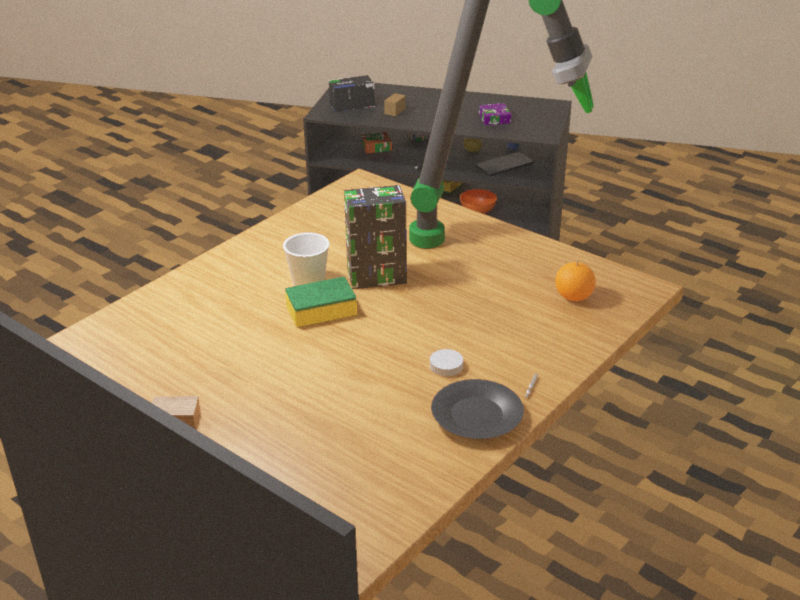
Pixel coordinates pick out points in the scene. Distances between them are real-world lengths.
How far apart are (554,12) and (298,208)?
694mm

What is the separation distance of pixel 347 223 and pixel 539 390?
18.30 inches

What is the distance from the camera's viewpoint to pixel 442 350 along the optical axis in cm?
169.5

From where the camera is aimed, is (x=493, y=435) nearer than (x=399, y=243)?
Yes

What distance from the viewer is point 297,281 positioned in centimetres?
185.9

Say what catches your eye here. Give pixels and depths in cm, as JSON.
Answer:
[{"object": "plate", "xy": [477, 408], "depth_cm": 158.8}, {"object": "box", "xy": [376, 236], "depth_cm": 182.3}]

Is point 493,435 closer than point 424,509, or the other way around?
point 424,509

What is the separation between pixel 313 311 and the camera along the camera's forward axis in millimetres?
1770

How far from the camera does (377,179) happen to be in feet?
7.334

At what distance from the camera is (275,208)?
399.1cm

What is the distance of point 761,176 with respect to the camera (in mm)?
4180

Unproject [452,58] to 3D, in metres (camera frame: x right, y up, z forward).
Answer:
(0.091, 0.417, 1.786)

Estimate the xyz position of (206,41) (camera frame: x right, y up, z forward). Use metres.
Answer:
(-0.888, 1.187, 4.754)

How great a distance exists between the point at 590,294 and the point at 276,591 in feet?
2.569

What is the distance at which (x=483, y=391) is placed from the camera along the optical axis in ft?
5.297

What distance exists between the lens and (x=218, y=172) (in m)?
4.250

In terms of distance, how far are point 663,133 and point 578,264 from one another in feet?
9.264

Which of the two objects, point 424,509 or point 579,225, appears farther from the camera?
point 579,225
